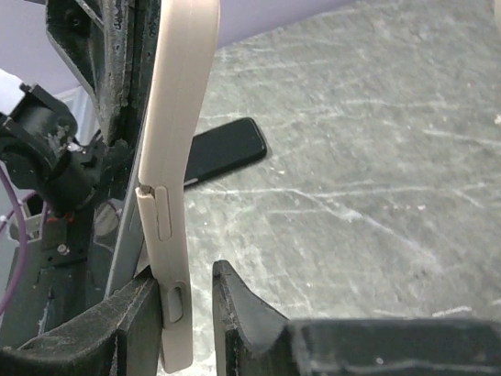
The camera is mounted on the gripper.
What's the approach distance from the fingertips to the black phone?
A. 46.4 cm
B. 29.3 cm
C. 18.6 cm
B.

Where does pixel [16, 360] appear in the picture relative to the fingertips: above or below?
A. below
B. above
A.

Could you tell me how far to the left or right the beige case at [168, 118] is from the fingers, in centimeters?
0.2 cm to the left

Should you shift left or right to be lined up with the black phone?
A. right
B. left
A.

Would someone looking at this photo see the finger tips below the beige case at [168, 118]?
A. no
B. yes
B.

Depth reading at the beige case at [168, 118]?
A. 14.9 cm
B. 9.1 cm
B.

